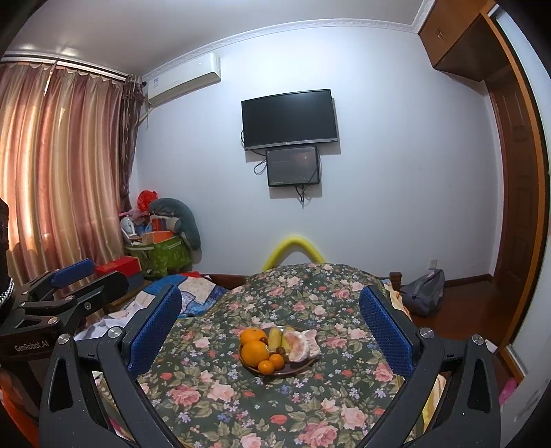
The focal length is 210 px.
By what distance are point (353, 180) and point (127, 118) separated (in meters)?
2.302

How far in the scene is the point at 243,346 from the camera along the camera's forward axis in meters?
0.423

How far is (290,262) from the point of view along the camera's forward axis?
1750 mm

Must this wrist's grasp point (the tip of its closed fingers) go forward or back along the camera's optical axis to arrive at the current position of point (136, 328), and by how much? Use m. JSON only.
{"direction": "back", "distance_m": 0.055}

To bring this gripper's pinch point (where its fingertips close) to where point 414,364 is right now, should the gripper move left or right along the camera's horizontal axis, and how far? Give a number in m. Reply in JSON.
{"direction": "right", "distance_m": 0.059}

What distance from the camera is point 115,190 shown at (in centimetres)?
166.2

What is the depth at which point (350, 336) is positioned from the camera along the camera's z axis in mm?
489

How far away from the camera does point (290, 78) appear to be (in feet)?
4.743

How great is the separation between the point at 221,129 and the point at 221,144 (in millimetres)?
147

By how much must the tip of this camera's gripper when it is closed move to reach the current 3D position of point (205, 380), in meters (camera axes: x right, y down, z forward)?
(-0.137, 0.288, 0.225)

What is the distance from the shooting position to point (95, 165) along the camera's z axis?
1373 millimetres

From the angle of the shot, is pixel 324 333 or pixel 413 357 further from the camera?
pixel 324 333

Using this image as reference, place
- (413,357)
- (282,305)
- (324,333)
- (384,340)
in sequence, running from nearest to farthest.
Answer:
(413,357), (384,340), (324,333), (282,305)

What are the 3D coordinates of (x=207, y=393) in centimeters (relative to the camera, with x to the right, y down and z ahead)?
(-12.3, 33.0, 31.8)

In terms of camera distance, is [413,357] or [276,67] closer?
[413,357]

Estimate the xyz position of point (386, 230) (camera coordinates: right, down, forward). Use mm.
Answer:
(931, 12, 1512)

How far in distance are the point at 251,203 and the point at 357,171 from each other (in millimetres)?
894

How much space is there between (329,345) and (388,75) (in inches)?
75.96

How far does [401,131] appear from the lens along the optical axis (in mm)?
1315

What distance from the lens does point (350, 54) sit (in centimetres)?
125.9

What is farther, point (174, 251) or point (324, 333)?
point (174, 251)

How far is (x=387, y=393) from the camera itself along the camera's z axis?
28.3 centimetres

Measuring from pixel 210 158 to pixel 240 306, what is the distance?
142.3 centimetres

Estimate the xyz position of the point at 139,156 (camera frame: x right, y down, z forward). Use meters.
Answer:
(-1.453, -0.803, 1.967)

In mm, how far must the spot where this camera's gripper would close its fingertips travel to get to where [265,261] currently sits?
1707

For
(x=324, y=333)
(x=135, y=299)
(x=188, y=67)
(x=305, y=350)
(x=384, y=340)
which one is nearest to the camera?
(x=384, y=340)

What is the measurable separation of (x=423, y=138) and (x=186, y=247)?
7.593ft
